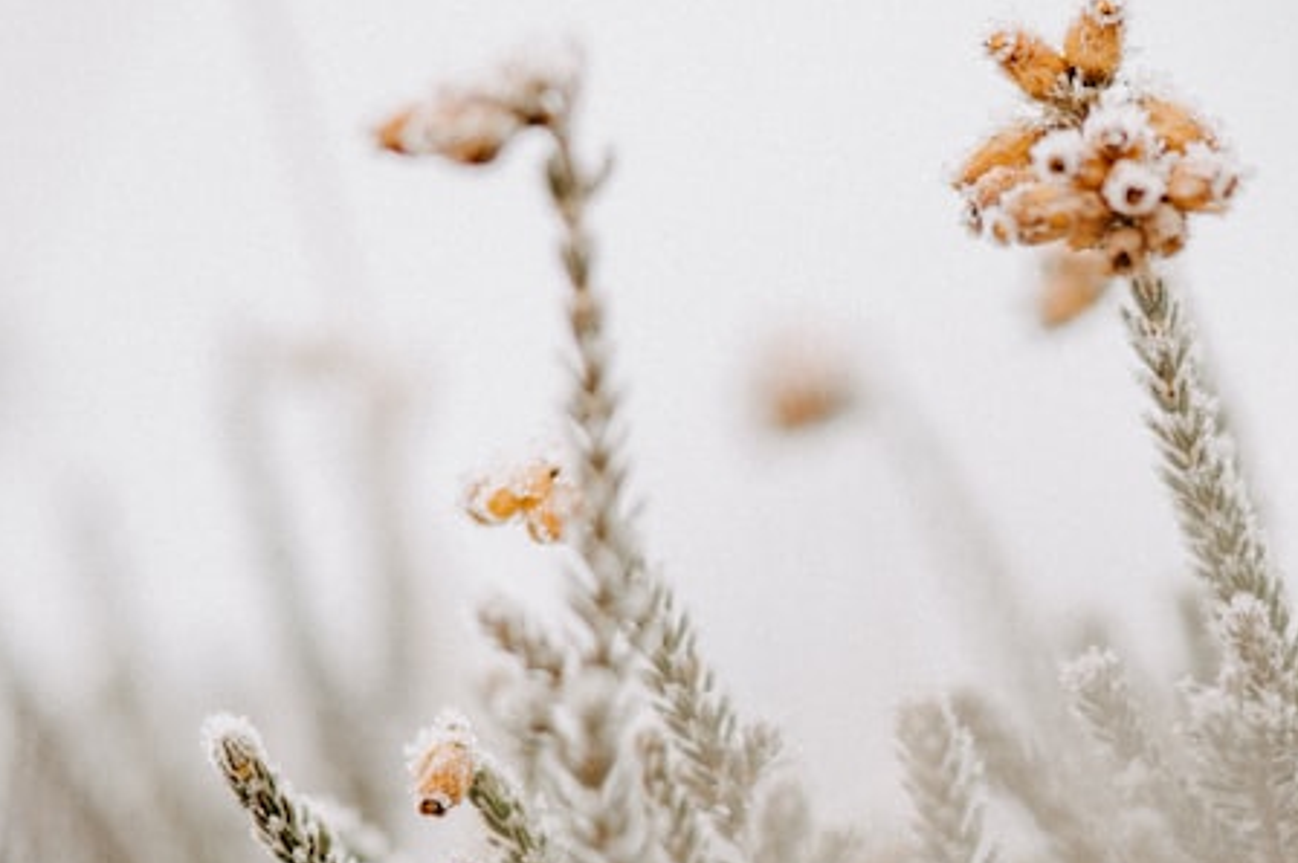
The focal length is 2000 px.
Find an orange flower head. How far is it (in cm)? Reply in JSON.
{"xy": [1090, 160], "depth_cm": 13.3}
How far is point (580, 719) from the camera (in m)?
0.10
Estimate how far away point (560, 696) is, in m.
0.10
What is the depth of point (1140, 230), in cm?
13.4
